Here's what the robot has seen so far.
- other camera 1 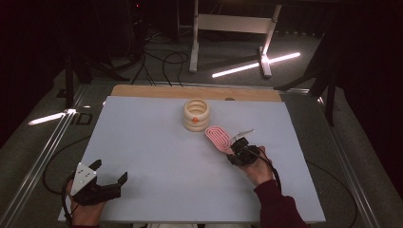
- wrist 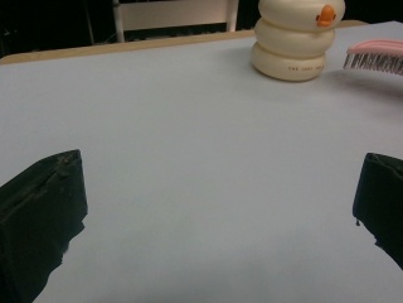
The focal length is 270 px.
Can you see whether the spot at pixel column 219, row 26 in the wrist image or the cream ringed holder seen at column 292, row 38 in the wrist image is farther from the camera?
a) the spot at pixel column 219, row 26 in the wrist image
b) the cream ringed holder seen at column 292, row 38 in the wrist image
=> a
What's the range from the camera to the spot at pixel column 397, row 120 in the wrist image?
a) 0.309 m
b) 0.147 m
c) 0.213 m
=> a
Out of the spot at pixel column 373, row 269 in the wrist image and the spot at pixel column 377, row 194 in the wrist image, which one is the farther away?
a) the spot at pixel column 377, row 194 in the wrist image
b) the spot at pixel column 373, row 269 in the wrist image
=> b
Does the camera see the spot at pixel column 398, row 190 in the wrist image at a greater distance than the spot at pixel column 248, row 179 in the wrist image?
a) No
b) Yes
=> a
